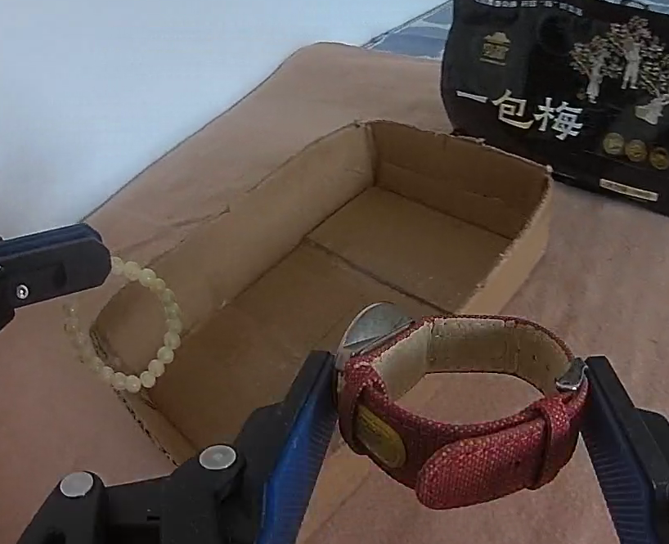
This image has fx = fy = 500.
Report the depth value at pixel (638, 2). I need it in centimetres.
Pixel (638, 2) lies at roughly 73.3 centimetres from the camera.
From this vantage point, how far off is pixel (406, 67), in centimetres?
In camera coordinates, pixel (406, 67) has a depth of 57.8 centimetres.
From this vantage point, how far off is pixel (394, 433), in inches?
The range from the camera to pixel (394, 433) is 3.9 inches.
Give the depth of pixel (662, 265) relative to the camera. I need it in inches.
From the lens, pixel (662, 265) is about 11.5 inches away.
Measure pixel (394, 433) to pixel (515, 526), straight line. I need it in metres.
The estimated distance from pixel (515, 526) to pixel (394, 433) is 0.155 metres.
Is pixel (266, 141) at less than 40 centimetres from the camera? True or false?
false
